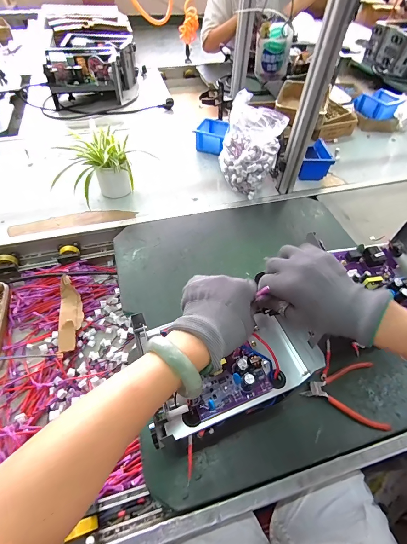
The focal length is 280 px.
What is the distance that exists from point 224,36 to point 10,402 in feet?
5.661

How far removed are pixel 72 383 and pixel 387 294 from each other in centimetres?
56.5

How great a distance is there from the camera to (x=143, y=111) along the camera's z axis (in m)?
1.148

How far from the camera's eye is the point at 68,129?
100.6cm

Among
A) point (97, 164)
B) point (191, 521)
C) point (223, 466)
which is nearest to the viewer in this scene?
point (191, 521)

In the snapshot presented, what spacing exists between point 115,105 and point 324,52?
884mm

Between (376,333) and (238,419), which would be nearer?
(376,333)

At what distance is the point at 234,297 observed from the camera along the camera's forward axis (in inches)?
12.16

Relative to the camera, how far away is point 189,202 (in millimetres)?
817

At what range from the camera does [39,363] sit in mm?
609

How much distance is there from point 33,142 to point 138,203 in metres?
0.477

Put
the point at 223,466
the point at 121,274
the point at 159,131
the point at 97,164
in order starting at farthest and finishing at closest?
1. the point at 159,131
2. the point at 97,164
3. the point at 121,274
4. the point at 223,466

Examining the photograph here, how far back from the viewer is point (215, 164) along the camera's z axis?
935 millimetres

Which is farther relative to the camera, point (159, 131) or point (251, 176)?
point (159, 131)

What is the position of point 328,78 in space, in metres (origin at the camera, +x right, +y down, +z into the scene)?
(0.268, -0.414, 0.605)

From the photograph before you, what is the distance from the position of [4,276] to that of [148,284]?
370 millimetres

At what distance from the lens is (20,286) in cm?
69.4

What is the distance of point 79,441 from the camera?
203 mm

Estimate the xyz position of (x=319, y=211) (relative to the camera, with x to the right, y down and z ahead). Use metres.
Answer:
(0.321, -0.166, 0.781)

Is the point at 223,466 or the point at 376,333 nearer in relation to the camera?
the point at 376,333

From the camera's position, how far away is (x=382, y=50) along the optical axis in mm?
1512

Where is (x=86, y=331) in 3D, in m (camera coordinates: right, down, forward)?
(-0.266, 0.134, 0.638)

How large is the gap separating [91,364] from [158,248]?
0.299 metres
